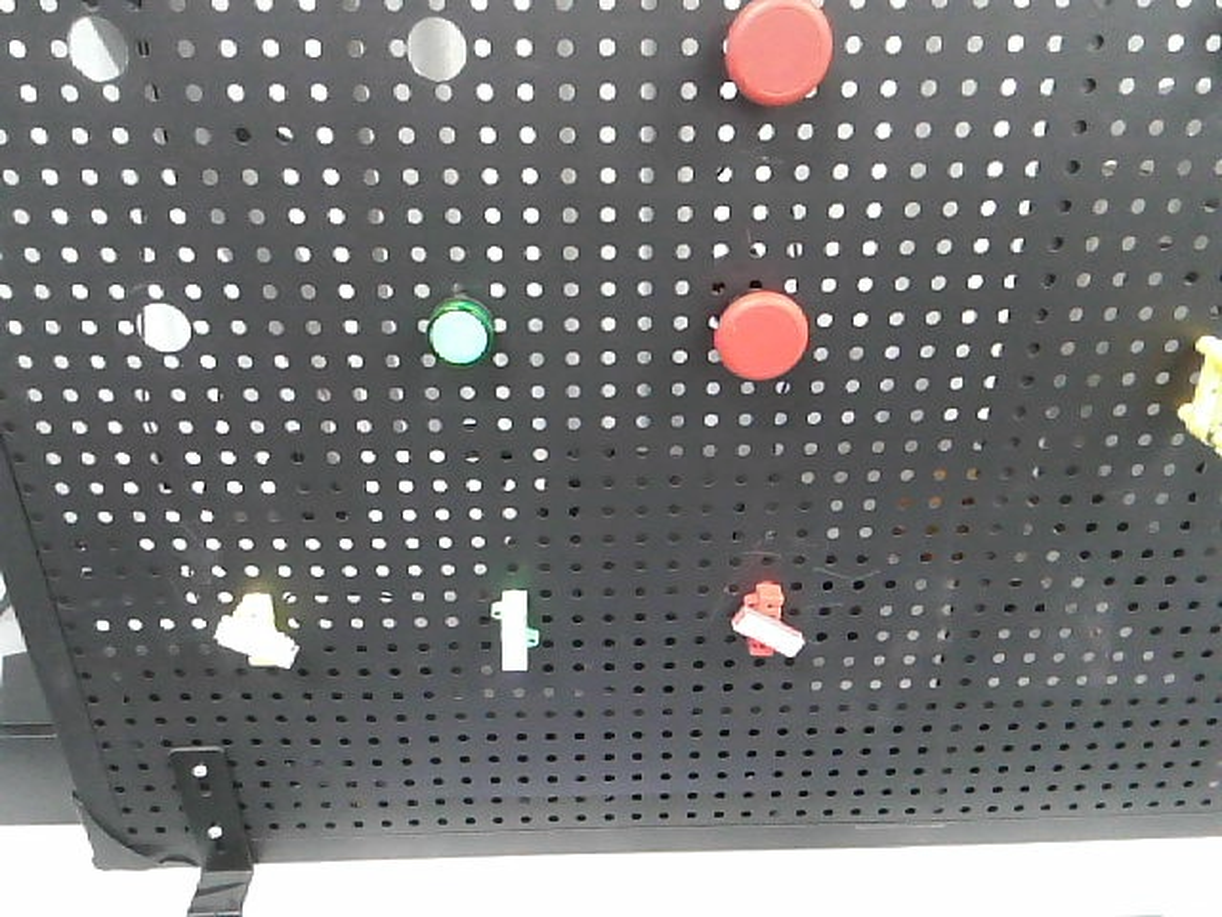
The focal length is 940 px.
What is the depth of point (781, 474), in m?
0.443
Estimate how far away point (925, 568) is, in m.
0.474
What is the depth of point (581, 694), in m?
0.500
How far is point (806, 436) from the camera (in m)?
0.434
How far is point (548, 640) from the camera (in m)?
0.481
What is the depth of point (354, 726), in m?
0.509
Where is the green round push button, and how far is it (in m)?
(461, 331), 0.393 m
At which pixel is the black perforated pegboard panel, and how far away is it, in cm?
(419, 413), 42.3 cm
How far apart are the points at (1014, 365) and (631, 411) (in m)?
0.176
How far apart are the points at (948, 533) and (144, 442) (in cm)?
38.6
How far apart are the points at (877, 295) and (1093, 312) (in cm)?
9.9
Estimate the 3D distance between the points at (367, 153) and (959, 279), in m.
0.254
